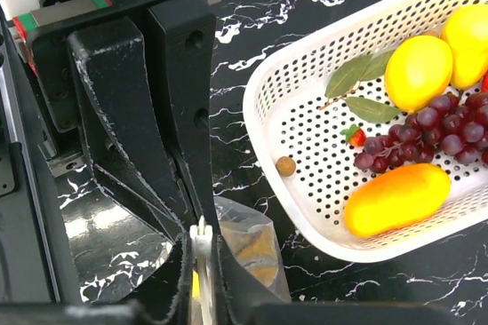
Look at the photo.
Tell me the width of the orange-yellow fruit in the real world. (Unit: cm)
6.0 centimetres.
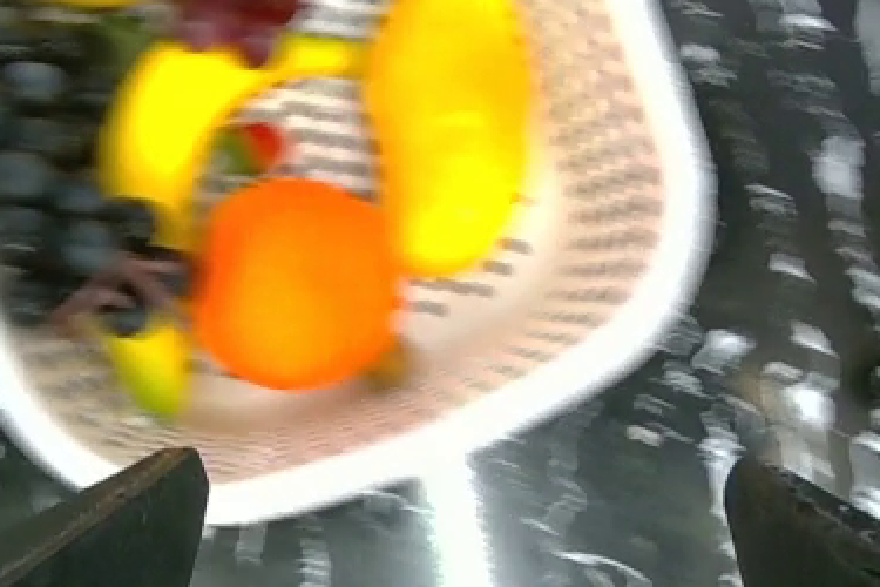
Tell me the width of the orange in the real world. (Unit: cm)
6.9 centimetres.
